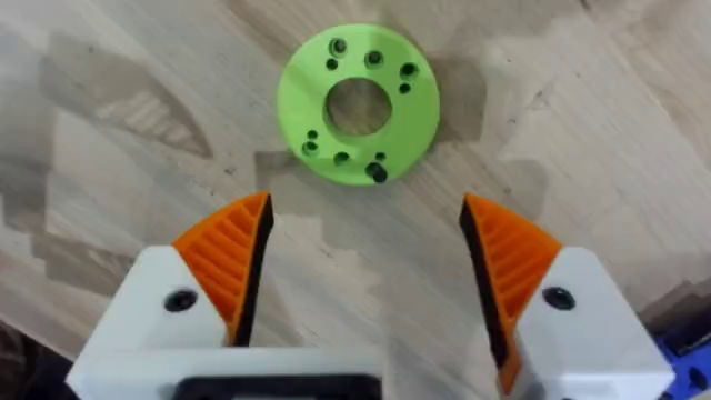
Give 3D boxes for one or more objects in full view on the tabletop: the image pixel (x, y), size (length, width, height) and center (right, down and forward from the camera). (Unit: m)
green plastic ring: [383, 56]; [0.085, 0.084, 0.020]; [0.001, -0.052, 0.226] m

